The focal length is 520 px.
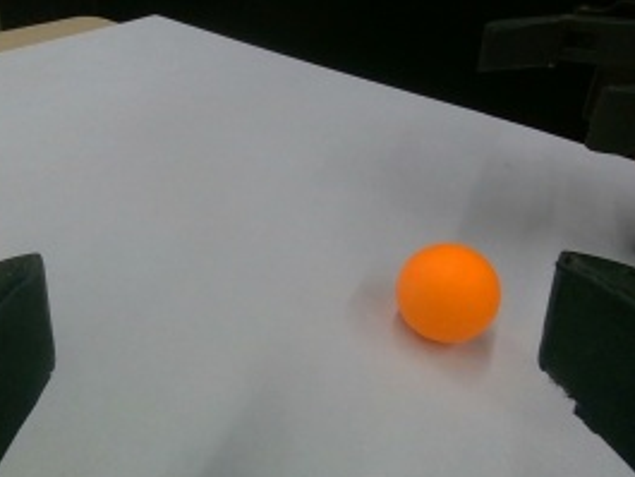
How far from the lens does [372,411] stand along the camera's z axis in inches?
7.58

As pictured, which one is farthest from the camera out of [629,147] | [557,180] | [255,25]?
[255,25]

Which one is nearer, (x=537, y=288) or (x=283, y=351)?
(x=283, y=351)

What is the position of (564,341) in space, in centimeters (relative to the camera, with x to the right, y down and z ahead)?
(3.7, 1.6, 8.5)

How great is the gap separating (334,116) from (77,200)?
0.698ft

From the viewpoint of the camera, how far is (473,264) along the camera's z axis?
0.700 ft

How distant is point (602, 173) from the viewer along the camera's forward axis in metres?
0.398

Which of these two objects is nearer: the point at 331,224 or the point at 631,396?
the point at 631,396

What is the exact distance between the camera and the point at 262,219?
0.276 metres

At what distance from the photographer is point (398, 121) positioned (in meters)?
0.417

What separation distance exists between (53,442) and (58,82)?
0.990 ft

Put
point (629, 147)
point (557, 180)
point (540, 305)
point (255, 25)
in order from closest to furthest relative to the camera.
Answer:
point (629, 147)
point (540, 305)
point (557, 180)
point (255, 25)

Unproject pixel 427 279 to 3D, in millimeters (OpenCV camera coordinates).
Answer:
(42, 16, 210)

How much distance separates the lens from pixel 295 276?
0.244m

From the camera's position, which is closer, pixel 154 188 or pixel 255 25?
pixel 154 188

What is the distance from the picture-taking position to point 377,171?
343 millimetres

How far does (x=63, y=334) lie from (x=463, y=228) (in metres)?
0.218

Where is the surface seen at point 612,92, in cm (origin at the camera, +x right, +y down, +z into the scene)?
(9.8, -4.9, 19.1)

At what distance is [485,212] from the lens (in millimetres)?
326

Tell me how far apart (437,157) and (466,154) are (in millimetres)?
24

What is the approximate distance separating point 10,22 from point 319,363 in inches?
52.94

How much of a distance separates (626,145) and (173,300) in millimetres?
179

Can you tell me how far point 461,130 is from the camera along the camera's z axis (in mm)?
421
